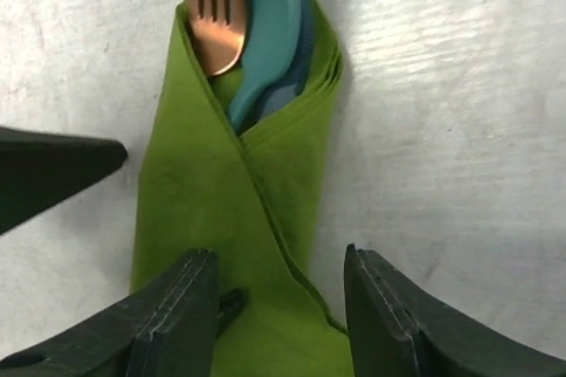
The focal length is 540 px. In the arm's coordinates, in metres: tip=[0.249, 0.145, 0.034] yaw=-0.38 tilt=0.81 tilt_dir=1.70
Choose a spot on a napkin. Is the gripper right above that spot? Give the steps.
Napkin: pixel (237, 196)
Where the gripper would land: (314, 227)
Gap right in the image ≈ -0.022 m
Gap up in the image ≈ 0.010 m
Image right, in the arm's axes = (cos(yaw), sin(yaw)) = (cos(-0.38), sin(-0.38)) = (0.929, -0.371)
Image up, in the arm's axes = (-sin(yaw), cos(yaw)) = (0.371, 0.929)
Move = gap right × image right + gap up × image up = -0.022 × (0.929, -0.371) + 0.010 × (0.371, 0.929) = (-0.017, 0.017) m
Goal = tip + move = (0.249, 0.145) + (-0.017, 0.017) = (0.232, 0.162) m
Distance to move = √((-0.017)² + 0.017²) = 0.024 m
Lined up (within 0.02 m)? 0.024 ≥ 0.02, so no
